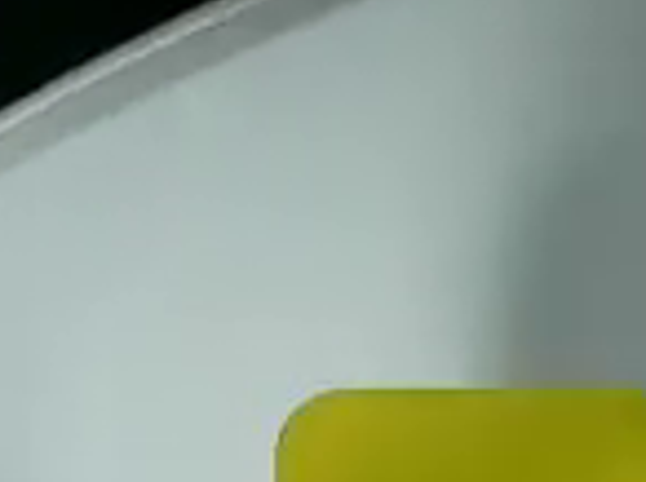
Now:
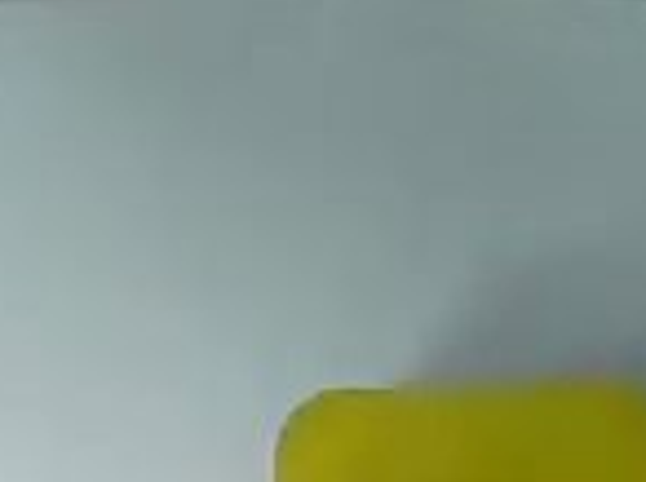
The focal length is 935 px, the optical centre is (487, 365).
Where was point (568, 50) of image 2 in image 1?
out of view
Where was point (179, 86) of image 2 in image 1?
out of view
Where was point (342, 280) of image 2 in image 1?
out of view
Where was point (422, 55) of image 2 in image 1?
out of view
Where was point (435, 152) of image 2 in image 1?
out of view
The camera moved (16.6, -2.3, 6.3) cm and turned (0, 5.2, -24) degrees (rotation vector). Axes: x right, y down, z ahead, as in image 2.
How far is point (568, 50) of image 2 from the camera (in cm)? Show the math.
In image 1: out of view, so can't triangulate
Estimated depth ≈ 15.6 cm
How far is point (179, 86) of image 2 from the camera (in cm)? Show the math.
In image 1: out of view, so can't triangulate
Estimated depth ≈ 15.2 cm
